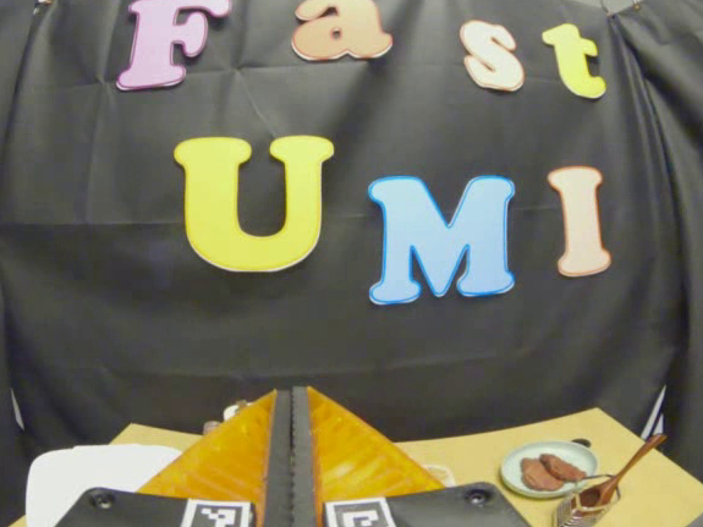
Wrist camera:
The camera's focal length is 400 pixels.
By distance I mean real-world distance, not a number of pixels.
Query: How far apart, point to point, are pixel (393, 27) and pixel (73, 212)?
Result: The distance is about 96.4 cm.
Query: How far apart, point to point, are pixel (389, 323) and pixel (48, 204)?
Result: The distance is about 88.3 cm.
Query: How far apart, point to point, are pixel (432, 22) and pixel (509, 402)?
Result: The distance is about 114.1 cm.
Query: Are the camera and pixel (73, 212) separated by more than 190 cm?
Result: no
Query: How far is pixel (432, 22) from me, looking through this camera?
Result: It's about 82.6 cm away.
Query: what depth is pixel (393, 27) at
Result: Around 82.8 cm.
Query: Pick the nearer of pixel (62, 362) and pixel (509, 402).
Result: That would be pixel (62, 362).
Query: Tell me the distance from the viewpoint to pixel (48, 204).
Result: Approximately 73.0 cm.
